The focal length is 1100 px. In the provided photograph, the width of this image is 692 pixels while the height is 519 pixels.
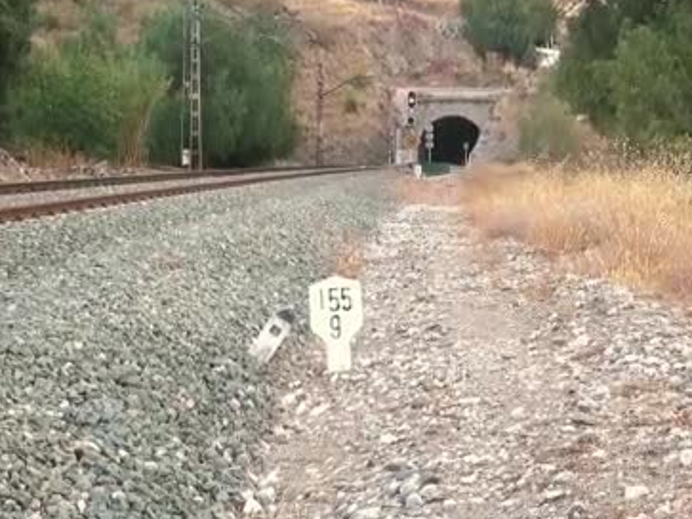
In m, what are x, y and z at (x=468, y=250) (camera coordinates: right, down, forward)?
(1.76, -0.12, 15.78)

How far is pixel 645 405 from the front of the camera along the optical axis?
5.63m

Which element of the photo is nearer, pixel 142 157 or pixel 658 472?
pixel 658 472

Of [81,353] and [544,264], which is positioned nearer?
[81,353]

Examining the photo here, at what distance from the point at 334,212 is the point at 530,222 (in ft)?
24.2

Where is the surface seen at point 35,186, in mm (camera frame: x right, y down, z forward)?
(-6455, -1523, 23242)

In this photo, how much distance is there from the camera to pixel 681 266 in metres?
9.18

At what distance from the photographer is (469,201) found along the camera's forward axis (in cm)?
2759

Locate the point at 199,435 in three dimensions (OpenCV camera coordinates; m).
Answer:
(-0.84, 1.02, 6.36)

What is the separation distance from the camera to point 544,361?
23.7 ft

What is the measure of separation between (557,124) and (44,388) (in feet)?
156

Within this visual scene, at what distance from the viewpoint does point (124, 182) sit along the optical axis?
28.2 m

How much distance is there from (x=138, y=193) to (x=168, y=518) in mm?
17564

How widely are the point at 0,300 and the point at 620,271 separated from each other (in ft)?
17.6

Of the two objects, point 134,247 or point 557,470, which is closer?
point 557,470

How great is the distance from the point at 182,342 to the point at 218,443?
187 cm

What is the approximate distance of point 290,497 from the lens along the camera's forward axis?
560 cm

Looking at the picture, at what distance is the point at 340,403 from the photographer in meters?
7.17

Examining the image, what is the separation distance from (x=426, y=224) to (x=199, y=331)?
45.2ft

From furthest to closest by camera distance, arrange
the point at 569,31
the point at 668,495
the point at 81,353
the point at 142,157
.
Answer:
1. the point at 142,157
2. the point at 569,31
3. the point at 81,353
4. the point at 668,495

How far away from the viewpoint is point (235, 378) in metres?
7.55

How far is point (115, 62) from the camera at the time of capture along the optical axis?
5124cm

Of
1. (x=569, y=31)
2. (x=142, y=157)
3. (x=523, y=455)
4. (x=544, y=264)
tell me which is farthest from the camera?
(x=142, y=157)
